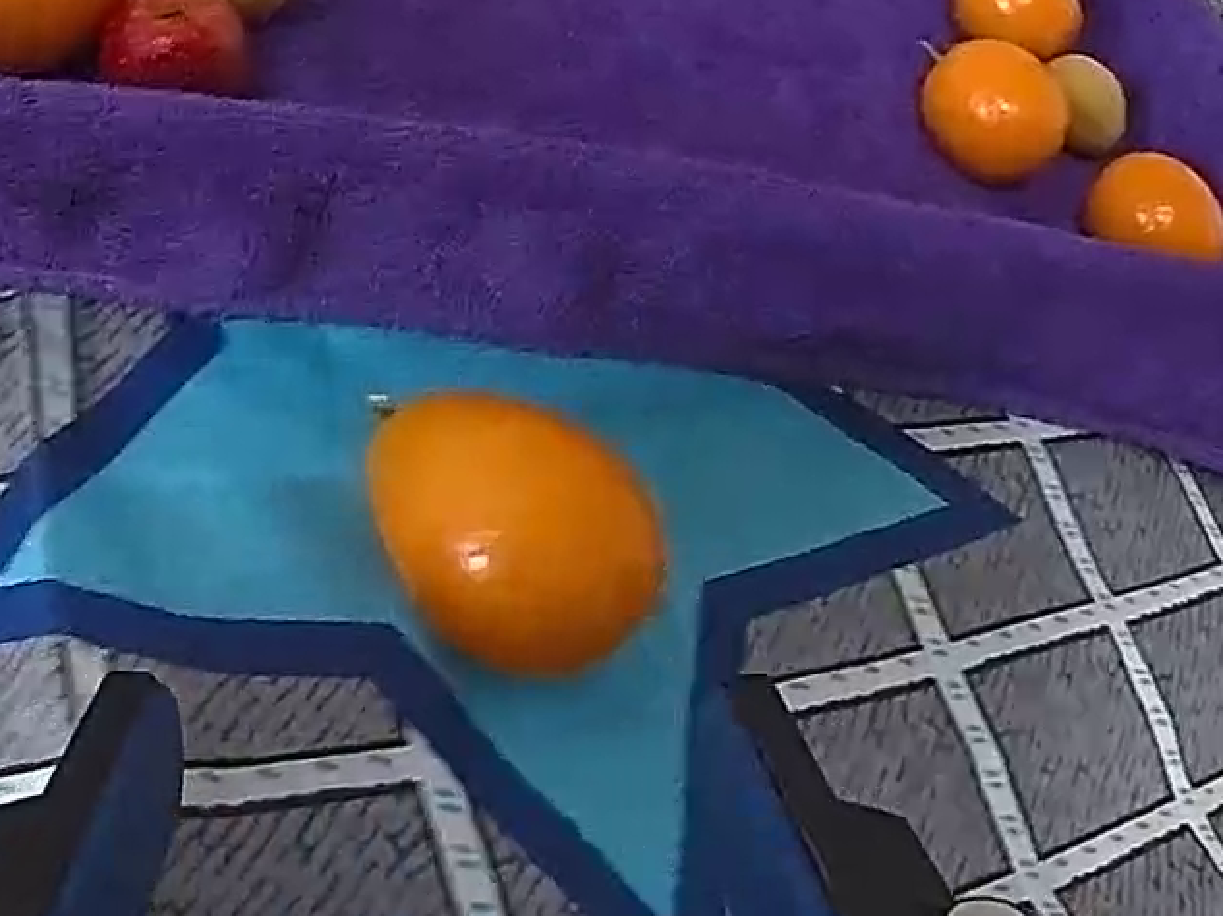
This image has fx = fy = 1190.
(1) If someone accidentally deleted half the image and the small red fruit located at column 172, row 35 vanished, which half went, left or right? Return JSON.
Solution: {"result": "left"}
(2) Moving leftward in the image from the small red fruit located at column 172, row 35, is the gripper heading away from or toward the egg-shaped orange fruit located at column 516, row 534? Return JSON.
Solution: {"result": "away from"}
